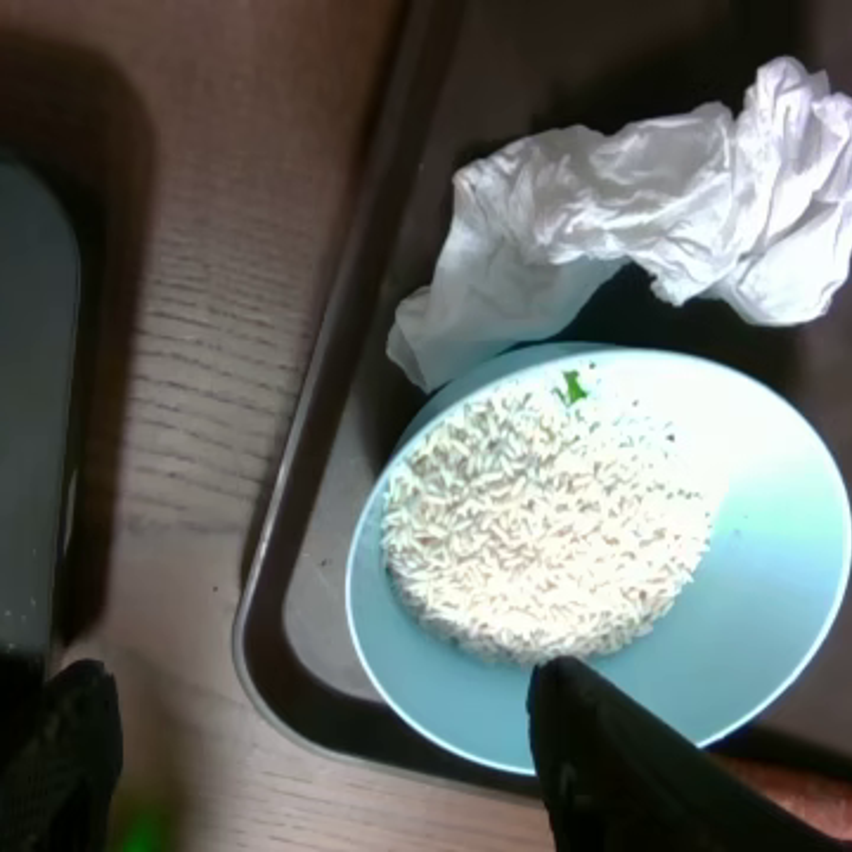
Which direction, up or down in its own view, must the hand go to point right at the white tissue near 715,197? Return JSON. -> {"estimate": "up"}
Am I to the right of the white tissue near 715,197, meaning I should slide left? Return JSON. -> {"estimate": false}
Forward gap along the gripper's pointing direction between gripper tips and the white tissue near 715,197? (in inches) Return JSON. -> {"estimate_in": 3.7}
